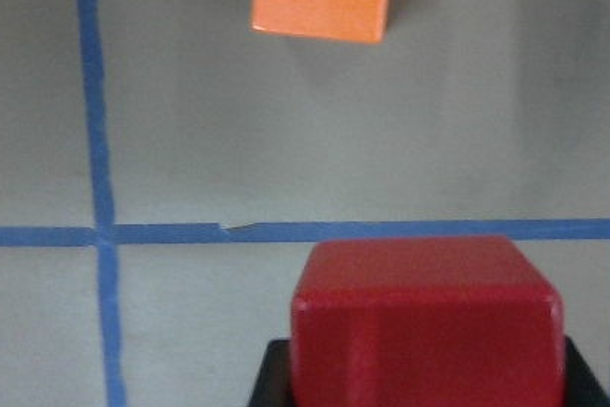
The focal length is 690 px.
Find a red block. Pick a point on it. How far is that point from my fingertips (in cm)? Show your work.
Where the fingertips would meet: at (417, 375), depth ≈ 16.0 cm
Red block: at (428, 340), depth ≈ 12.3 cm
Ahead = object depth − fingertip depth = 12.3 − 16.0 = -3.7 cm
Right of the fingertips ≈ -0.1 cm
Down from the fingertips ≈ -2.0 cm
Distance = √(ahead² + right² + down²) = √((-3.7)² + (-0.1)² + (-2.0)²) = 4.2 cm
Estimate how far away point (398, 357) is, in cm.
12.3
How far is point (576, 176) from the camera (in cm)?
31.1
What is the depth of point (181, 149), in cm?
31.6
